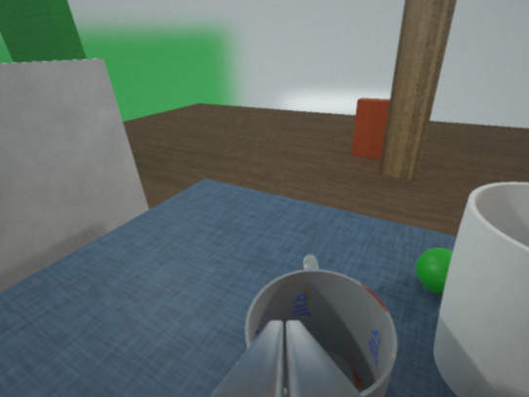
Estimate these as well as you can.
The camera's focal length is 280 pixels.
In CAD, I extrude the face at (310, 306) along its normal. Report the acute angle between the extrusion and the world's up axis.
approximately 89°

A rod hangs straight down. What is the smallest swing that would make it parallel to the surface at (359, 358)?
approximately 4°

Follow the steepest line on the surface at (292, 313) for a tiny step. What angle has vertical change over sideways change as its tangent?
approximately 88°

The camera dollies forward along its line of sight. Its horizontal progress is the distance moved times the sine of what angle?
approximately 61°

